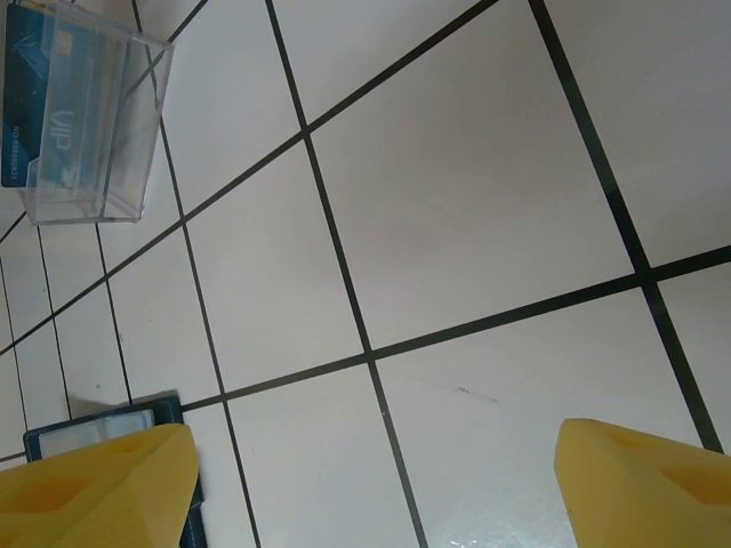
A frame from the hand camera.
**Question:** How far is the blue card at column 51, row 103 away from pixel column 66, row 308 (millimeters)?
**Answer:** 180 mm

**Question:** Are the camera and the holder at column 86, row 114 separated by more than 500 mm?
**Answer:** no

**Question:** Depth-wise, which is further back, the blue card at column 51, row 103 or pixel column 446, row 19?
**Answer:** the blue card at column 51, row 103

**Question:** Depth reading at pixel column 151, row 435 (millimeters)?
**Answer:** 82 mm

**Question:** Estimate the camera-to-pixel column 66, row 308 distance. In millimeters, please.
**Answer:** 349 mm

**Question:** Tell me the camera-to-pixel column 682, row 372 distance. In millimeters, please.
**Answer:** 120 mm

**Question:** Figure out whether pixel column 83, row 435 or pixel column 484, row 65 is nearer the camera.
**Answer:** pixel column 484, row 65

